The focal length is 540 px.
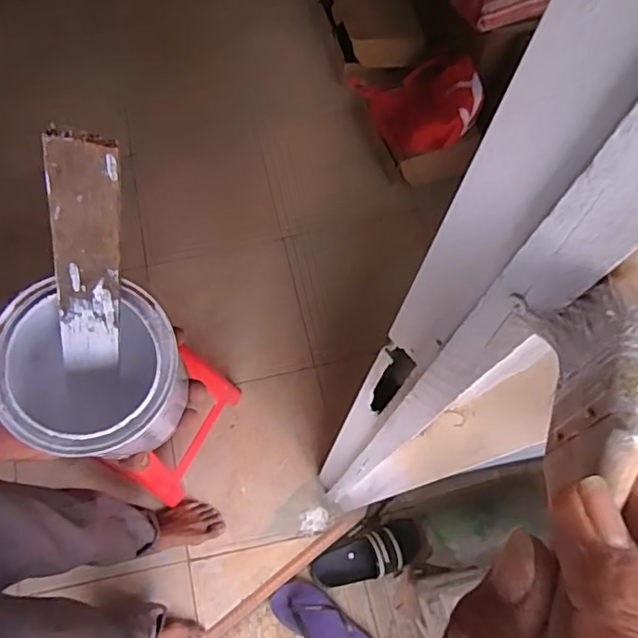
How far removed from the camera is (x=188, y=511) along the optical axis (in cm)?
124.3

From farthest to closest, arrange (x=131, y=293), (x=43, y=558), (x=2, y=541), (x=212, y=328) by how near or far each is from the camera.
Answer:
(x=212, y=328), (x=43, y=558), (x=2, y=541), (x=131, y=293)

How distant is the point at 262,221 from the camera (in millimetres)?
1663

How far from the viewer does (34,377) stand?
1.168 ft

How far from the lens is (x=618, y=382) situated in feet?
0.473

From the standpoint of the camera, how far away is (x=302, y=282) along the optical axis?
61.85 inches

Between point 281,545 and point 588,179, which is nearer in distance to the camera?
point 588,179

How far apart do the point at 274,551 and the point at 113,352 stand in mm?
1057

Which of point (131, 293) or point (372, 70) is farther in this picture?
point (372, 70)

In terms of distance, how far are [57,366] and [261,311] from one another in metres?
1.183

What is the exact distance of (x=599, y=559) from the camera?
4.81 inches

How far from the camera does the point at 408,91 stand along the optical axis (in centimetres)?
162.0

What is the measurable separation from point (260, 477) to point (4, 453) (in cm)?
98.2

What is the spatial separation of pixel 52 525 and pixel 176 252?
1.025m

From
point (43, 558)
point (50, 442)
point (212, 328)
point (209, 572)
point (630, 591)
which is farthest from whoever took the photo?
point (212, 328)

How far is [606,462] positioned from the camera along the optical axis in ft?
0.454

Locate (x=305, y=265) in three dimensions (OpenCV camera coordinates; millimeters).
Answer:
(-47, -155, 1591)

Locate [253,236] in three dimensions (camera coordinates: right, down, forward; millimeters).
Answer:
(-206, -249, 1642)

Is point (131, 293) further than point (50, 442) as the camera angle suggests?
Yes

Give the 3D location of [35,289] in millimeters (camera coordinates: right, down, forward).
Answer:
(-165, -17, 299)

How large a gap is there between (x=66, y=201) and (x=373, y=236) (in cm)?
135.7

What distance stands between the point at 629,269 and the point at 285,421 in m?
1.247

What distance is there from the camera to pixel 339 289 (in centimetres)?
153.8
